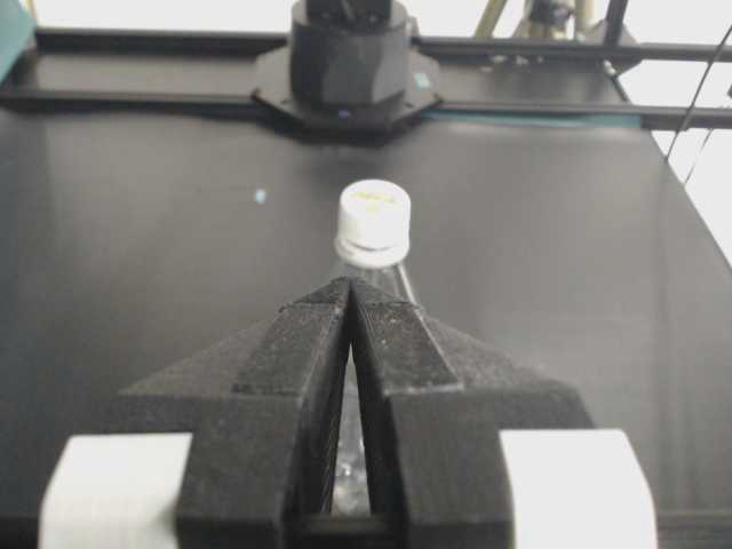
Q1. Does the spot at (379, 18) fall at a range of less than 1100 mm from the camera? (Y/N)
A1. Y.

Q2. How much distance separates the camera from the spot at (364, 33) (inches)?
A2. 20.6 in.

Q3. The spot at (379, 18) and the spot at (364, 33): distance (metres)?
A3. 0.023 m.

